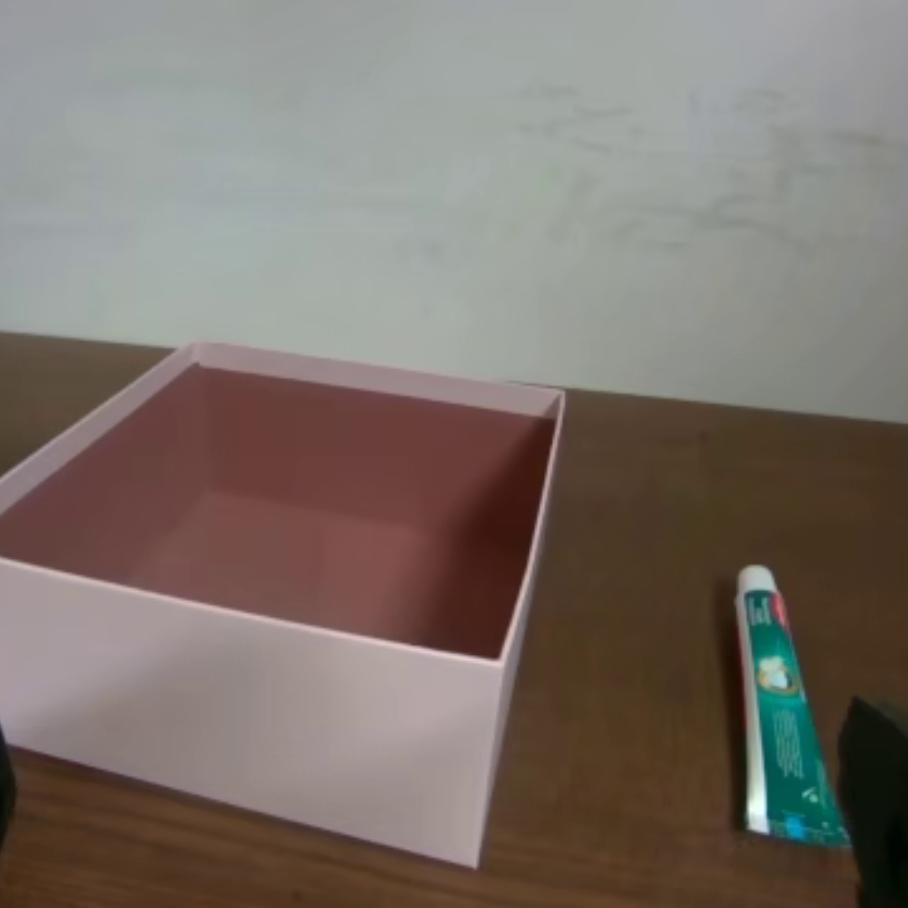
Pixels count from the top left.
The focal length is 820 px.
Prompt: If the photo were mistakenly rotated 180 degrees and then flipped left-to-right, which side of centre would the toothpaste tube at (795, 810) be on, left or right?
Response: right

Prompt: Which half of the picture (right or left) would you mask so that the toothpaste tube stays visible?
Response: left

